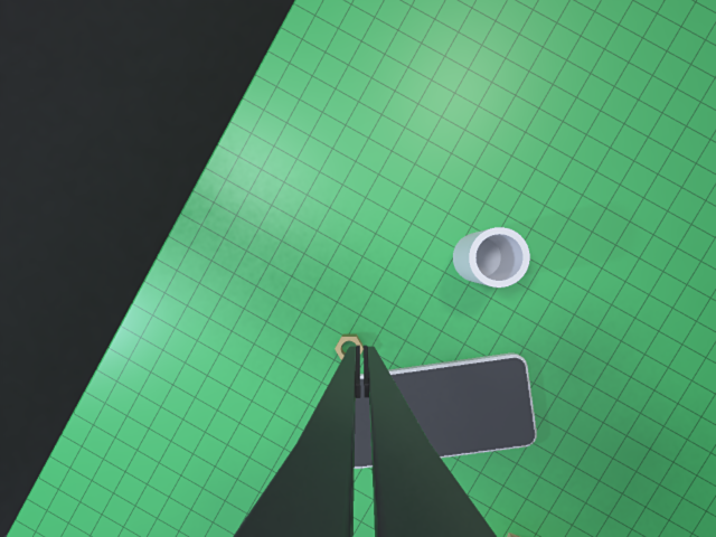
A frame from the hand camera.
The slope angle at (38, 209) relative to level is 90°.
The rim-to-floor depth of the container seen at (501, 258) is 4 cm.
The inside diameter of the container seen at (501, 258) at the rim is 3 cm.
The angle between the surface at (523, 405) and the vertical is 90°.
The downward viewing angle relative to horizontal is 88°.
